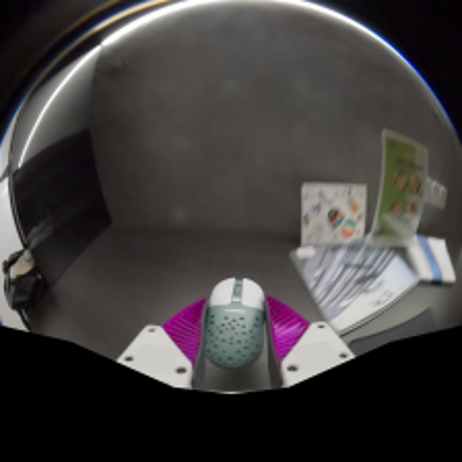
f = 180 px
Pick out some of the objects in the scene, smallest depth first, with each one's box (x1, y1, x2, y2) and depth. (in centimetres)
magazine: [291, 237, 419, 334], 29.2 cm
white patterned card: [301, 184, 367, 245], 40.8 cm

